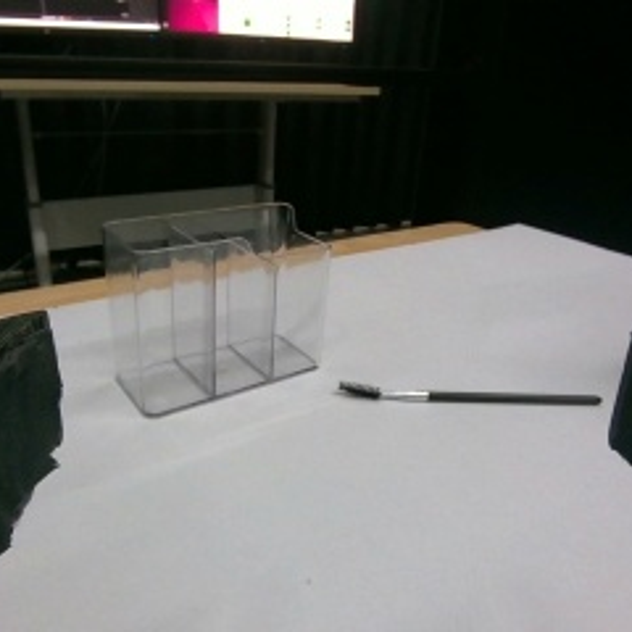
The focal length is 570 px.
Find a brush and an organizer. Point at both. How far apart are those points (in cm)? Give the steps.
Brush: at (470, 396), depth ≈ 36.5 cm
Organizer: at (217, 317), depth ≈ 32.9 cm
Gap in the image plane ≈ 16.5 cm
Depth gap = 36.5 - 32.9 = 3.6 cm
Straight-line distance = √(gap in the image plane² + depth gap²) = √(16.5² + 3.6²) = 16.9 cm
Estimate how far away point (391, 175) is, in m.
2.795
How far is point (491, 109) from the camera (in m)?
1.475
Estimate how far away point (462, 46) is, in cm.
150.0
